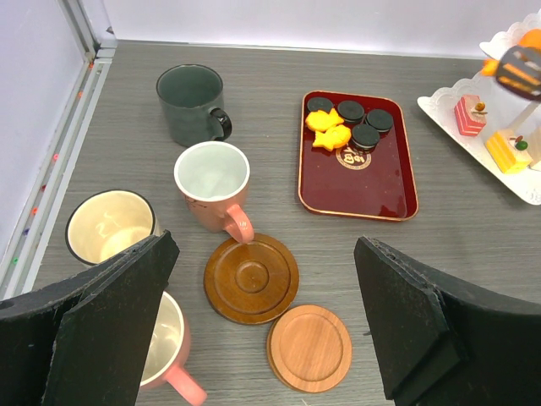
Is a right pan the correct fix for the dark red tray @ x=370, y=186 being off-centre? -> yes
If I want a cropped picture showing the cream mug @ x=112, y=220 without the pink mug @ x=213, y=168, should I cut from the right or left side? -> right
